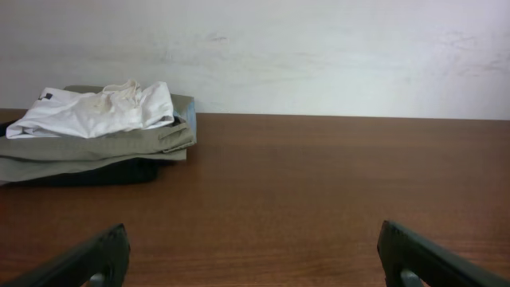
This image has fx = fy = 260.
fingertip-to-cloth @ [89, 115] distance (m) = 0.42
